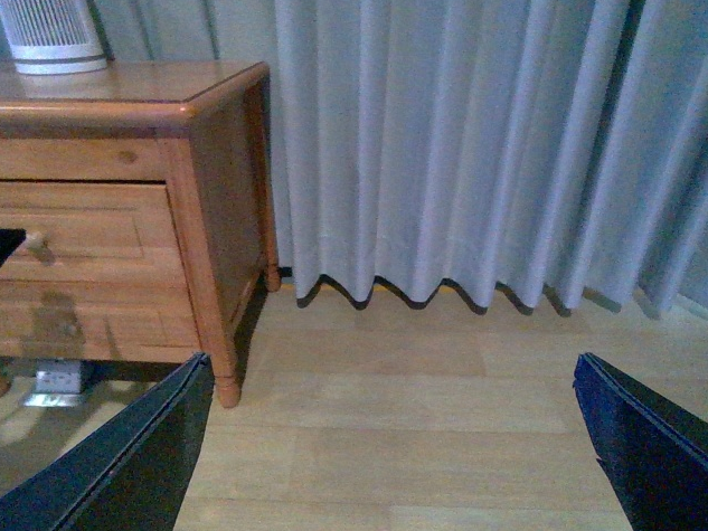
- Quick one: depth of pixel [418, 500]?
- 62.6 cm
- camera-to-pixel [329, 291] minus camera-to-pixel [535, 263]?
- 22.8 cm
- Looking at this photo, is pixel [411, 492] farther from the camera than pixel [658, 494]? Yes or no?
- yes
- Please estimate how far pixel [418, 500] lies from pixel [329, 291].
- 56.4 cm
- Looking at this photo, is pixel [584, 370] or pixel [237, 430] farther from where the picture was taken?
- pixel [237, 430]
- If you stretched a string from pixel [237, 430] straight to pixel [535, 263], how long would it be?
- 62.8 cm
